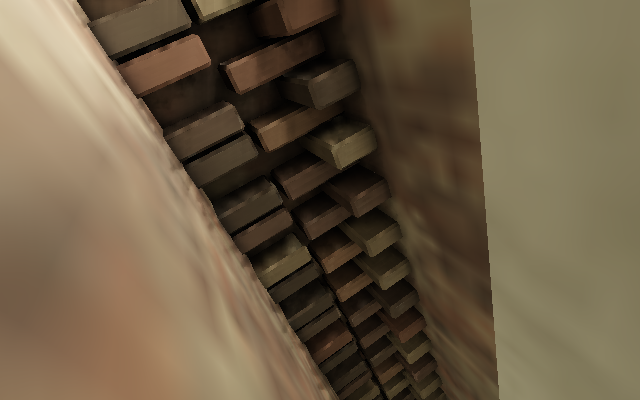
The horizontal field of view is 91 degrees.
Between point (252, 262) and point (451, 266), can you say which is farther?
point (252, 262)

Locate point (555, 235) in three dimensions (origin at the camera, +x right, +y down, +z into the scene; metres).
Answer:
(0.332, 0.050, 0.446)

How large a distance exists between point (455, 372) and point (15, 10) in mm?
1426

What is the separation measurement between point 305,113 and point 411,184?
1.020ft

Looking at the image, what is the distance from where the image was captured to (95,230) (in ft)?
0.552

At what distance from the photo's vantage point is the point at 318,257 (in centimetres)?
102.5

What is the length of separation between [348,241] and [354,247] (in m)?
0.028

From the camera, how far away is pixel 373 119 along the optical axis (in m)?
0.724

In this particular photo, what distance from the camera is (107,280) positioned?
5.97 inches

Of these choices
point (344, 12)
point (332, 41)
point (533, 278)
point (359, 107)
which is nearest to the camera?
point (533, 278)

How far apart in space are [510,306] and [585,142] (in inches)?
16.22

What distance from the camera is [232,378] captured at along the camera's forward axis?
0.784 ft

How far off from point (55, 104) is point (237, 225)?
2.099ft

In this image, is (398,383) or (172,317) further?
(398,383)

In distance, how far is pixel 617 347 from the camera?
0.454m

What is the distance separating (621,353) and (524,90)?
0.405 metres

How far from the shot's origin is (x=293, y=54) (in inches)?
28.42

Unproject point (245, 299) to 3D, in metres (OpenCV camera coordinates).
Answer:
(-0.118, 0.158, 0.501)

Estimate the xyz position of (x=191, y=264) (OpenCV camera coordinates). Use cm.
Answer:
(-12.7, 6.4, 31.3)

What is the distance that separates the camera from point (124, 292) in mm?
160

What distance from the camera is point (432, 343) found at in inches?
48.76

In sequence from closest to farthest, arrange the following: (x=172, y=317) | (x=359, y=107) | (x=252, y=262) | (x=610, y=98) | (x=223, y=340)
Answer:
(x=172, y=317) < (x=223, y=340) < (x=610, y=98) < (x=359, y=107) < (x=252, y=262)

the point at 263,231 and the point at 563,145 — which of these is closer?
the point at 563,145
